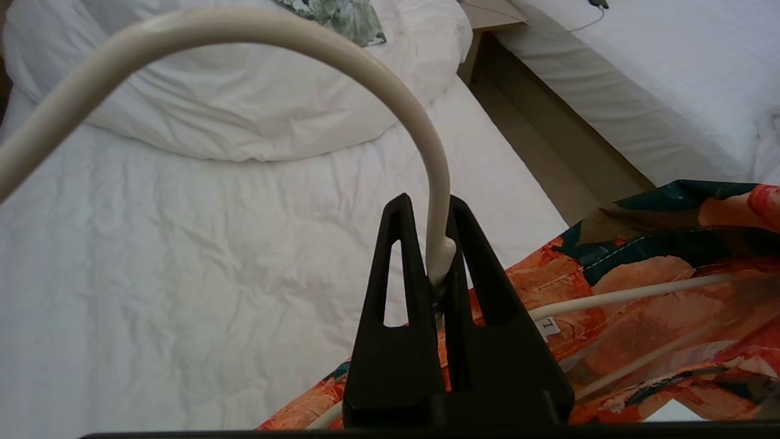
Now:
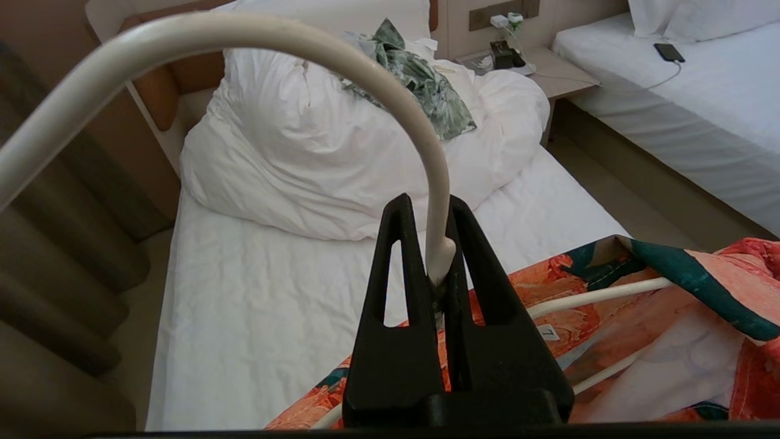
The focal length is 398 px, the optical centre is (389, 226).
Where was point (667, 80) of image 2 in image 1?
[589, 25]
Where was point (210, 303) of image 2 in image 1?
[41, 226]
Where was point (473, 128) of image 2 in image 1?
[381, 41]
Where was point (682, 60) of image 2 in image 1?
[606, 6]
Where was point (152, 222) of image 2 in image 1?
out of view
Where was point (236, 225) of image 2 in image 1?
[87, 134]
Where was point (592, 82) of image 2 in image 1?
[519, 18]
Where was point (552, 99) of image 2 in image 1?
[477, 30]
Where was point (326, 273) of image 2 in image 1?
[199, 197]
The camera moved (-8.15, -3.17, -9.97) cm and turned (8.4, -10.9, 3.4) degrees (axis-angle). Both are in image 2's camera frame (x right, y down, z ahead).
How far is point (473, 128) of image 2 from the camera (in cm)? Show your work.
Match in image 1: (381, 41)
Lens distortion: small
Corrected for the turn = (381, 41) rotated by (-8.4, 10.9, -3.4) degrees = (447, 105)
Shift in x = 447 - 473 = -26 px
Pixels from centre = 447 - 389 = 58 px
Depth = (focal length · move right - pixels from centre · move ahead) / shift = (398 · (-8.15) - 58 · (-9.97)) / (-26) = (-3243.7 - (-578.26)) / (-26) = -2665.44 / (-26) = 102.5 cm
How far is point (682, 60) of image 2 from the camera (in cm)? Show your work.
Match in image 1: (606, 6)
Lens distortion: small
Corrected for the turn = (606, 6) rotated by (-8.4, 10.9, -3.4) degrees = (682, 40)
Shift in y = 40 - 60 = -20 px
Pixels from centre = 40 - 226 = -186 px
Depth = (focal length · move down - pixels from centre · move ahead) / shift = (398 · (-3.17) - (-186) · (-9.97)) / (-20) = (-1261.66 - 1854.42) / (-20) = -3116.08 / (-20) = 155.8 cm
